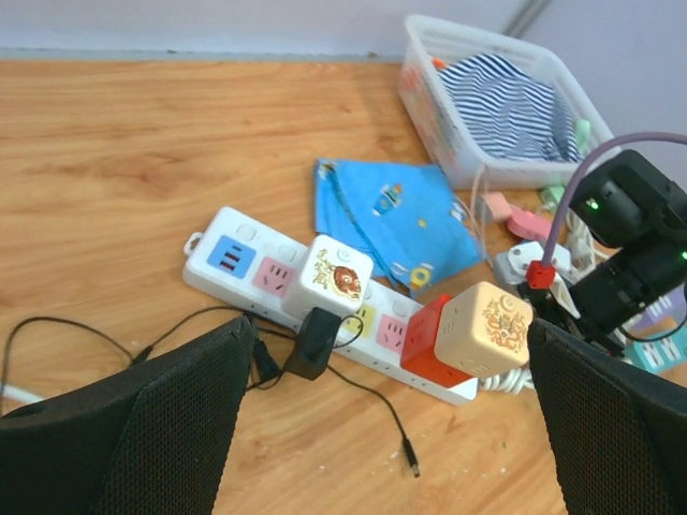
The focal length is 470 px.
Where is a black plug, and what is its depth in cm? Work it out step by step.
Pixel: (308, 358)
Edges: (301, 376), (327, 312)
Span in pixels = sqrt((327 - 301)^2 + (376 - 312)^2) = 69 px
True span: about 5.7 cm
Depth = focal length * true span / span in pixels = 470 * 5.7 / 69 = 38.8 cm
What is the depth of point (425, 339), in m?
0.41
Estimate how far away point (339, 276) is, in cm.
38.2
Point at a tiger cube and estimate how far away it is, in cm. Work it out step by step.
Pixel: (331, 279)
Edges: (298, 270), (362, 300)
Span in pixels = sqrt((362 - 298)^2 + (300 - 270)^2) = 71 px
True span: about 5.7 cm
Depth = focal length * true span / span in pixels = 470 * 5.7 / 71 = 37.7 cm
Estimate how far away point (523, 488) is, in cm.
47.1
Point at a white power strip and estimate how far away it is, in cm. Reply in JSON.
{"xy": [242, 265], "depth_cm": 41.0}
